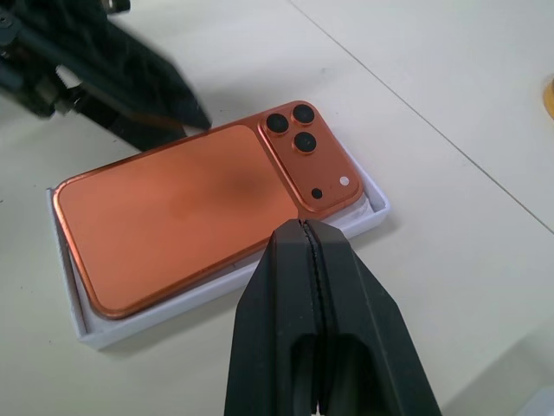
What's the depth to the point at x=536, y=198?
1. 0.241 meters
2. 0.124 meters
1
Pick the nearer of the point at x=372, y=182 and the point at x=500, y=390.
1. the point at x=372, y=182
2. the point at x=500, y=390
2
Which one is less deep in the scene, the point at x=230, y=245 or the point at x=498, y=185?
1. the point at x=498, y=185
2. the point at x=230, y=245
2
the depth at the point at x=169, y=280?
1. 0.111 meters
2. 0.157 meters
2
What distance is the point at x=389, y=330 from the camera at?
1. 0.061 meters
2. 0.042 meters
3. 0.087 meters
1
